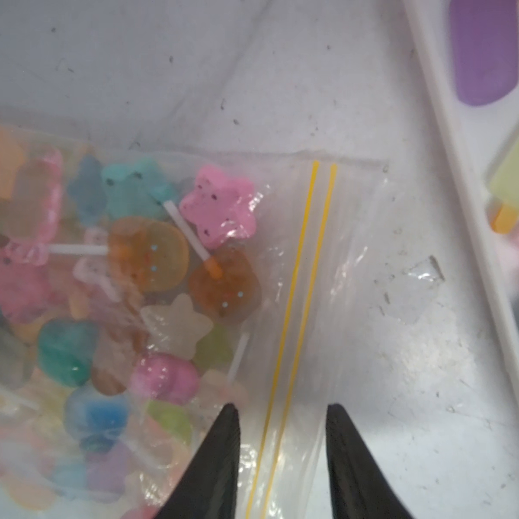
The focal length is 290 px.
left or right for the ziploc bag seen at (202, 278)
Left.
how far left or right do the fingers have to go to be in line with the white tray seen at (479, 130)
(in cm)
5.4cm right.
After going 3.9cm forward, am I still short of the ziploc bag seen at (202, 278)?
No.
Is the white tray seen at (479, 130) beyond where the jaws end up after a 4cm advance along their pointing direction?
No.
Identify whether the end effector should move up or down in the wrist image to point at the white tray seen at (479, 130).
Up.
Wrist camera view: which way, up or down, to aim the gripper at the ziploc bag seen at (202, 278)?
Up.
